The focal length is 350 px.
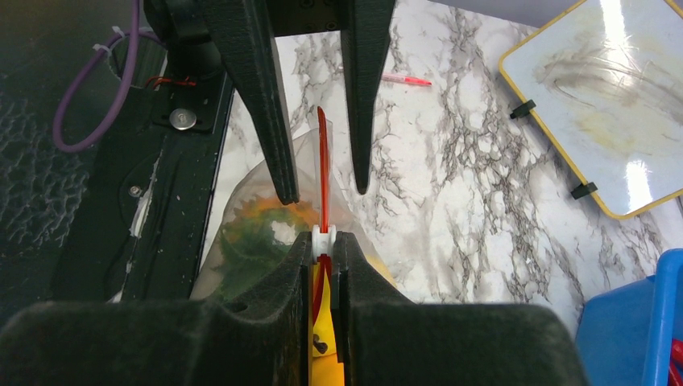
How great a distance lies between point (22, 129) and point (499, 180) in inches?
22.75

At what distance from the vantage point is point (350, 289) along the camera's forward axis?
0.276ft

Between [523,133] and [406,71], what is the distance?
0.206 meters

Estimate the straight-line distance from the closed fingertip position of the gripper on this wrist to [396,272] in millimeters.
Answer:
273

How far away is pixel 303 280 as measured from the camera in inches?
3.60

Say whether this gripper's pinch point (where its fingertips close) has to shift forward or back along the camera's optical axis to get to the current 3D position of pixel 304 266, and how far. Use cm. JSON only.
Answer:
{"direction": "back", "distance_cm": 4.8}

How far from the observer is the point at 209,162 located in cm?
40.3

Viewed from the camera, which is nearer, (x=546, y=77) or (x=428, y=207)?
(x=428, y=207)

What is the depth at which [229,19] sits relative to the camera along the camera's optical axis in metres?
0.101

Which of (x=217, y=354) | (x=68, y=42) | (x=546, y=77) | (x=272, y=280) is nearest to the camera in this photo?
(x=217, y=354)

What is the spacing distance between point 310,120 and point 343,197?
117 mm

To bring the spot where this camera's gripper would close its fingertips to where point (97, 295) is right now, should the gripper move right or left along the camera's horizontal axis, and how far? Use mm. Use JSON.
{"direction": "left", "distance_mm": 226}

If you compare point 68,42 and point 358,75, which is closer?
point 358,75

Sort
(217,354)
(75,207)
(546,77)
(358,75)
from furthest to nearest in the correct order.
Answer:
1. (546,77)
2. (75,207)
3. (358,75)
4. (217,354)

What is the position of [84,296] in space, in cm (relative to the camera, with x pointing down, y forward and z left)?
(9.4, 32.2, 24.3)

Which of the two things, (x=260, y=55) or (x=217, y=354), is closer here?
(x=217, y=354)

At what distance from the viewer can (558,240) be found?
1.555 ft

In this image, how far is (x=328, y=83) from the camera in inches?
19.23

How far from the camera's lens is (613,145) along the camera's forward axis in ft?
1.566

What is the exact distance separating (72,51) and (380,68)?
47.3 cm

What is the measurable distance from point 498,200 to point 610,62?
253mm

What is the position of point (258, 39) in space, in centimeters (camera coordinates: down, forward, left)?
(-4.7, 10.4, 2.6)

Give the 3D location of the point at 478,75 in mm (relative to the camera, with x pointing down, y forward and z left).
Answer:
(-196, 566, -218)

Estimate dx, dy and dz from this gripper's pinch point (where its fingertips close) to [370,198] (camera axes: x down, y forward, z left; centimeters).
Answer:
(-1.5, 28.4, -4.0)

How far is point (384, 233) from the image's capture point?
419 millimetres

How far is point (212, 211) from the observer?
0.383 meters

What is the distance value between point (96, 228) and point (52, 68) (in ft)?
0.688
